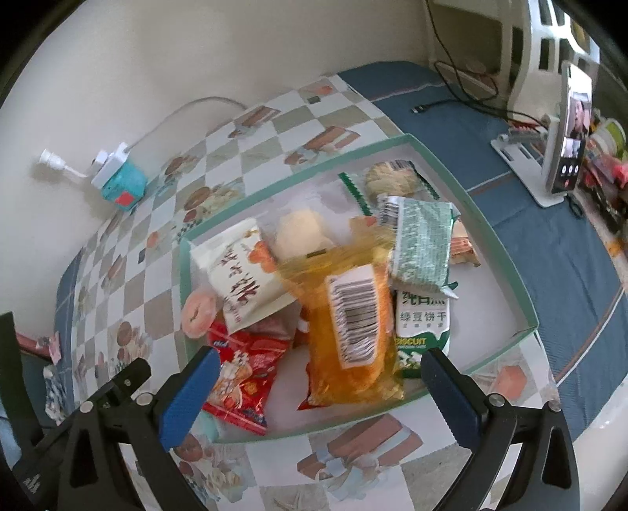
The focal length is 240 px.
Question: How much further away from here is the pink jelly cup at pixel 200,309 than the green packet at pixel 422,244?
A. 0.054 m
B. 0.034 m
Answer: A.

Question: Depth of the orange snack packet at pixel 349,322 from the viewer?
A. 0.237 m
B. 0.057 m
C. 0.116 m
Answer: C.

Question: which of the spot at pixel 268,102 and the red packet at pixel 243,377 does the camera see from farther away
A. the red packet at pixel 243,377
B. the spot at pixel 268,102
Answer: B.

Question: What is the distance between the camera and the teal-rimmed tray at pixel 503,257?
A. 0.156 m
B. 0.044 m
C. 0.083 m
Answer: A.

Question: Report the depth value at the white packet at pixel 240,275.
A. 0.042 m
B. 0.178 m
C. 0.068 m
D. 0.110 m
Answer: B.

